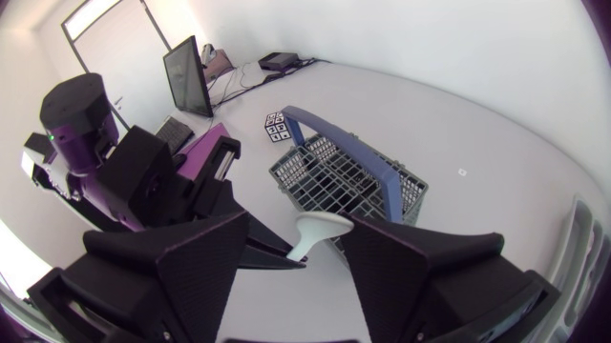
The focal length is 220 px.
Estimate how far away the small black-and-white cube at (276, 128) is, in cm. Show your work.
True span ~ 8.3 cm
Endpoints: (271, 113), (281, 140)
Span in pixels = sqrt((281 - 271)**2 + (140 - 113)**2) = 29 px
Distance = focal length * true span / span in pixels = 220 * 8.3 / 29 = 63.0 cm
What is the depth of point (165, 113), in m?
2.286
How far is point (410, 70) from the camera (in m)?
0.603
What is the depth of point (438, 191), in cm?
35.2
